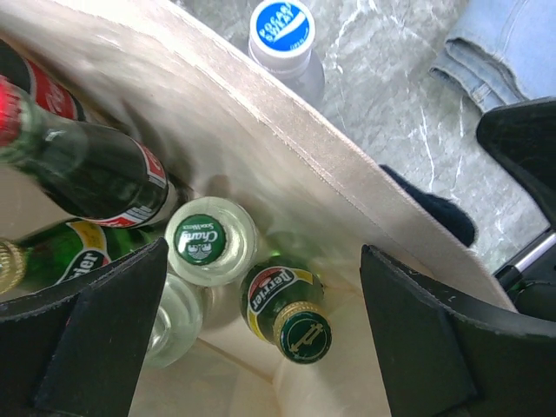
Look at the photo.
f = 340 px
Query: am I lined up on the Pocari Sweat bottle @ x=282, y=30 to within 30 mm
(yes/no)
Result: No.
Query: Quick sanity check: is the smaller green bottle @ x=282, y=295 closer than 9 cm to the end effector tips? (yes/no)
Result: Yes.
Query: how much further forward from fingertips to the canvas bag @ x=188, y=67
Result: 1.6 in.
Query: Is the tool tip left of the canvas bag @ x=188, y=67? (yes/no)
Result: No.
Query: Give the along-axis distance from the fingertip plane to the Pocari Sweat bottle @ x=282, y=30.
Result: 3.0 in.
